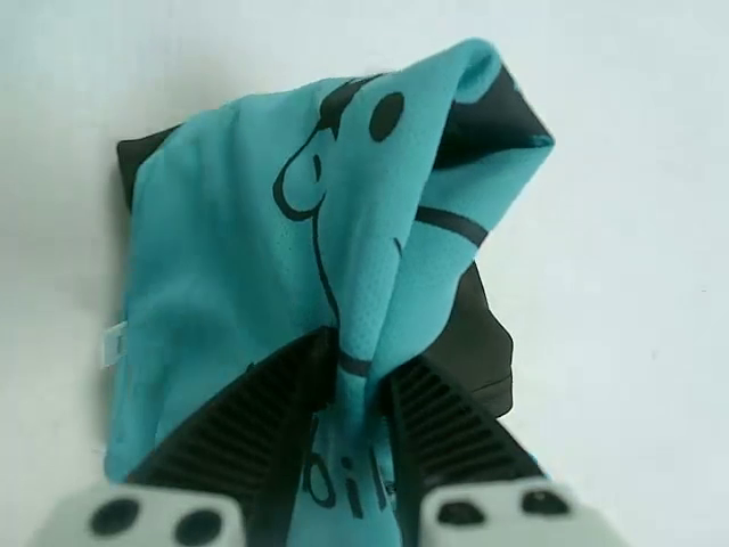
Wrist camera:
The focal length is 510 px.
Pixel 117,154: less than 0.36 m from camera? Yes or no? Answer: yes
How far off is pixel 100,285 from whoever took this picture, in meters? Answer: 0.231 m
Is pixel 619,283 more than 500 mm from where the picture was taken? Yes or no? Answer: no
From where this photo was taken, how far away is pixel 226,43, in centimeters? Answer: 24.6 cm
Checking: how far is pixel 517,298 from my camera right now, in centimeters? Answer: 26.7 cm
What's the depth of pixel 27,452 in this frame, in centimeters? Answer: 22.3 cm
